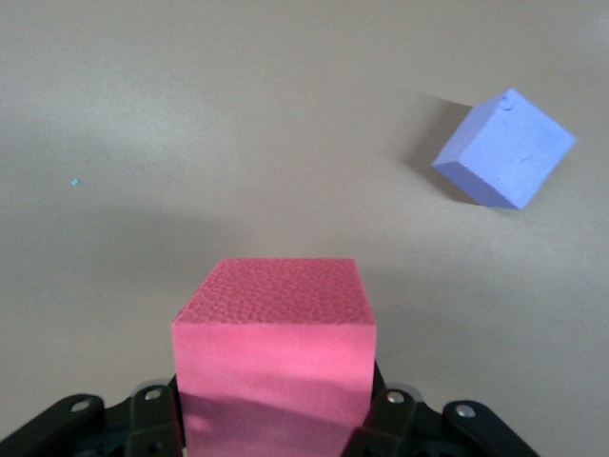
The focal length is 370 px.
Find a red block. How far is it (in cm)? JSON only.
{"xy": [276, 333], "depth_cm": 11.1}
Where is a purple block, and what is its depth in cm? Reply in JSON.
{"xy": [506, 148], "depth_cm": 25.6}
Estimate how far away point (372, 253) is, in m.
0.323
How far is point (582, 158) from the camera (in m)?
0.317
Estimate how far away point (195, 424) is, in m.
0.119
